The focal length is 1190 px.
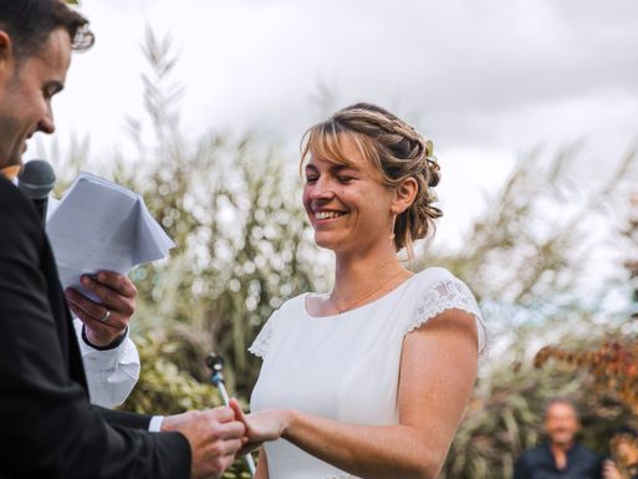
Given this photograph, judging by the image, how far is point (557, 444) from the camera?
9.08 m

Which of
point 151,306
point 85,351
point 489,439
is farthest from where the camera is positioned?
point 489,439

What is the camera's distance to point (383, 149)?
3.38 metres

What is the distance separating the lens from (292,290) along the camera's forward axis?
28.2ft

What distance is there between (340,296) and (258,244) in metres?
5.41

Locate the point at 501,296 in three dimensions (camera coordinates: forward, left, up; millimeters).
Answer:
(9980, -1536, -481)

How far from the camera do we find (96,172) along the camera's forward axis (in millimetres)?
9182

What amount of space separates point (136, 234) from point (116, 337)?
0.44m

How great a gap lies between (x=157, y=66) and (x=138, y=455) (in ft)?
22.7

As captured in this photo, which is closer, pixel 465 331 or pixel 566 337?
pixel 465 331

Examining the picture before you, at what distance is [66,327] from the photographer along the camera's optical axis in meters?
2.14

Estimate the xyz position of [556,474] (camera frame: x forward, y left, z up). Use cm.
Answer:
(897, -179, -177)

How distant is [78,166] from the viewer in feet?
30.2

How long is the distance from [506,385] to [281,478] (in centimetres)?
731

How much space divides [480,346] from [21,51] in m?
1.56

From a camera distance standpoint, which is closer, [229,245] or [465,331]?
[465,331]

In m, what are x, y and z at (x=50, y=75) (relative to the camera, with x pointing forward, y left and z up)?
(2.15, 0.48, 0.30)

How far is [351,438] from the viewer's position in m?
2.77

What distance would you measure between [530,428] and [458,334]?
7388 mm

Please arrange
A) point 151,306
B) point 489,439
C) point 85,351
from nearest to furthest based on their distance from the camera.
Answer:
point 85,351 < point 151,306 < point 489,439

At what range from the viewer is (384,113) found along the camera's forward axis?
11.4 ft

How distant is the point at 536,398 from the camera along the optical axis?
1050cm
